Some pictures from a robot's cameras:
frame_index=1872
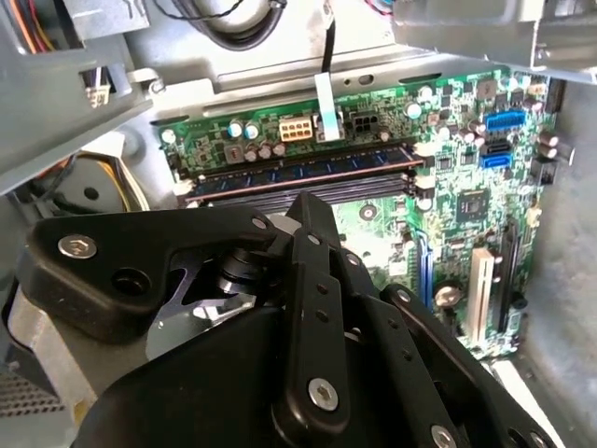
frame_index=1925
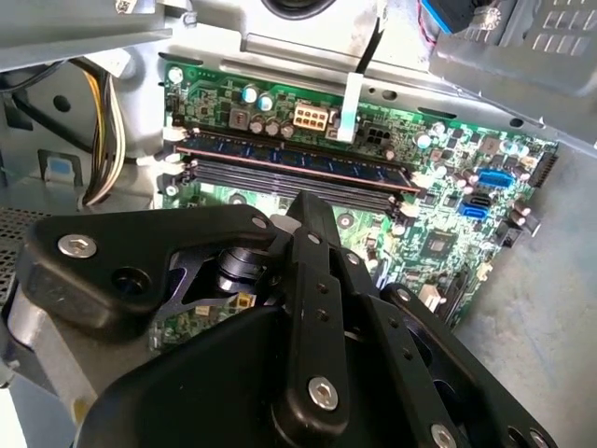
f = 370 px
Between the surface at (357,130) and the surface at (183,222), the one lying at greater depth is the surface at (357,130).
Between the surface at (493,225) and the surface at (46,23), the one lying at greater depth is the surface at (493,225).
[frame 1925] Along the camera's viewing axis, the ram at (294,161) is 8.1 in out.
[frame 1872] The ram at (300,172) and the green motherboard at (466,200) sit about 4.7 in from each other.
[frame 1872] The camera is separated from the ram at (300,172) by 8.4 in.
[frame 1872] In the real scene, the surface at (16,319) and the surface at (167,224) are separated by 1.4 in, point to point.
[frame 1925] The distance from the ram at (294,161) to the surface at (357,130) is 1.9 in.
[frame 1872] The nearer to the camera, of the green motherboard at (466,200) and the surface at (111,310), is the surface at (111,310).
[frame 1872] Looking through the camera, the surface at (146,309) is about 2.6 in away.
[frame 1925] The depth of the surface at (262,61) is 8.4 in.
